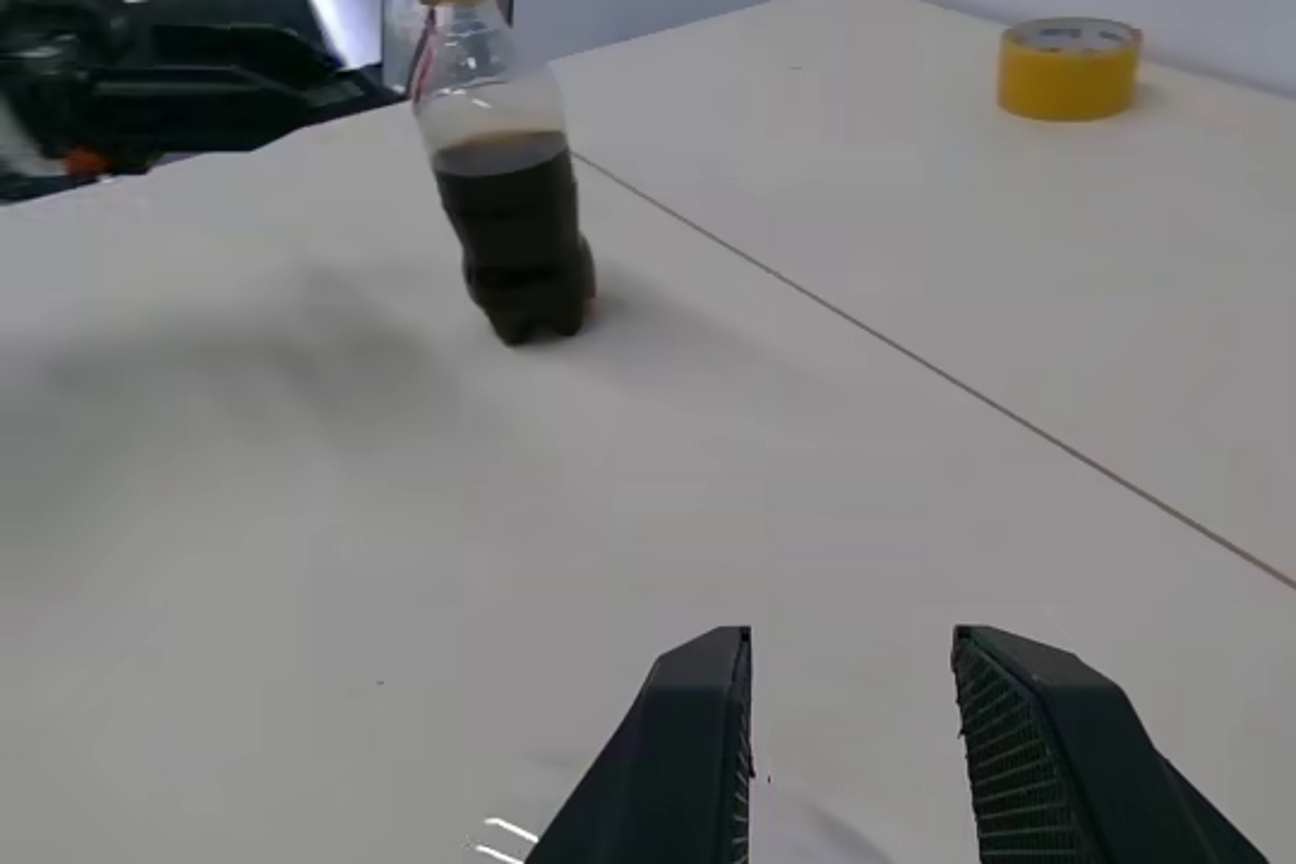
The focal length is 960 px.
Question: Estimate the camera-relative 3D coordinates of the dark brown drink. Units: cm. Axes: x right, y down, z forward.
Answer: (-10.2, -15.5, 38.5)

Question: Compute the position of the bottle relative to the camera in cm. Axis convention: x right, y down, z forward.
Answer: (-10.6, -18.2, 37.4)

